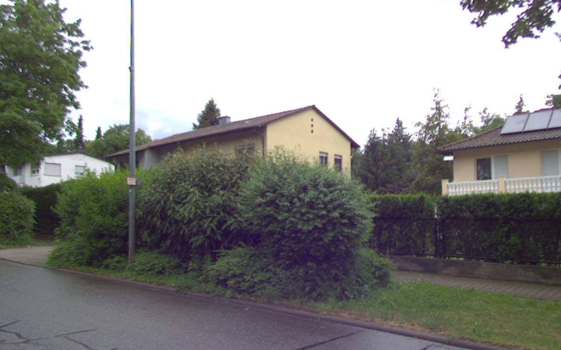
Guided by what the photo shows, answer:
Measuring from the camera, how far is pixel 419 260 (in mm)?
11159

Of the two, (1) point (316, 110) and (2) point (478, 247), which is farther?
(1) point (316, 110)

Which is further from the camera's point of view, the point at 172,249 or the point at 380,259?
the point at 172,249

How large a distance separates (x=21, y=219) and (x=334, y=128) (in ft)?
79.6

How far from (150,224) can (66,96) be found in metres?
16.6

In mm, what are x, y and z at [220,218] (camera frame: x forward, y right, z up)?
(9686, -1203, -864)

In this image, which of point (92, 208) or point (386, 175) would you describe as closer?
point (92, 208)

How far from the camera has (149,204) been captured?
11.2m

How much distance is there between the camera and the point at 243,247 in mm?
9913

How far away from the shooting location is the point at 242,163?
1079cm

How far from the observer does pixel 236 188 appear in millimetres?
10168

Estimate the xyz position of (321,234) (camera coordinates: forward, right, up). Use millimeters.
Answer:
(7991, 700, -985)

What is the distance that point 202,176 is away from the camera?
417 inches

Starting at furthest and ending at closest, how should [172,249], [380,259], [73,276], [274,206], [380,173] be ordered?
[380,173] → [73,276] → [172,249] → [380,259] → [274,206]

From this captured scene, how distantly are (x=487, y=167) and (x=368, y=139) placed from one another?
36191mm

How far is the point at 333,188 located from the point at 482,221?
426cm

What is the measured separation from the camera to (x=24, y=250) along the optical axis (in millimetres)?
20240

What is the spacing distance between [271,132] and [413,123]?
38.7 ft

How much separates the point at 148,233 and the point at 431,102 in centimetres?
2902

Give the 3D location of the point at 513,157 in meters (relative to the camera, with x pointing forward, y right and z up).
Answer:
(24.62, 12.38, 0.94)

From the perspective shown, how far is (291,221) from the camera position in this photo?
8.11m

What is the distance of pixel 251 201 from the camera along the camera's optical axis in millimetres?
9026

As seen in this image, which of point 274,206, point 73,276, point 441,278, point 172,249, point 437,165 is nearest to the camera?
point 274,206
